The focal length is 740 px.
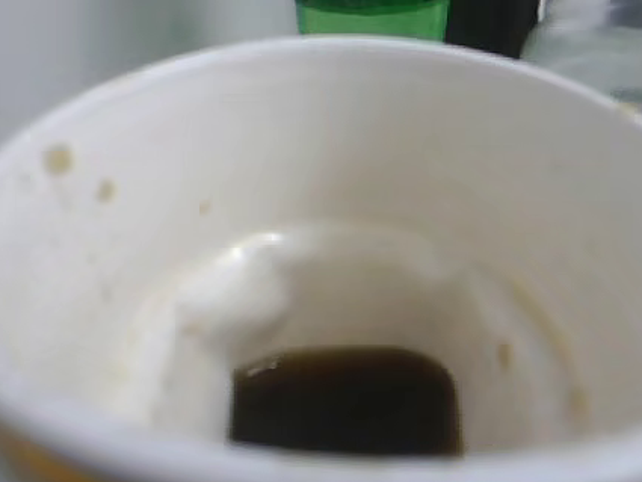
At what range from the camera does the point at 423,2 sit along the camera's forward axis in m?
0.26

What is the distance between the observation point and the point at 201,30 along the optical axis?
1.189 ft

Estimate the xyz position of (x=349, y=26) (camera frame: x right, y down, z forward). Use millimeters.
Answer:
(10, -76, 260)

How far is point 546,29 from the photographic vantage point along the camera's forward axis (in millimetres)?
148

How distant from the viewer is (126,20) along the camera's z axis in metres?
0.34

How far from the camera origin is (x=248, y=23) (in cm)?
37.9

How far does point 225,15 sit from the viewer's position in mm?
369

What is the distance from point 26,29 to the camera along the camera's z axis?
0.31 meters

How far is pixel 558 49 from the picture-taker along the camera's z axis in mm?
143

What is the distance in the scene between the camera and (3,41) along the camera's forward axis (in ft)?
0.99
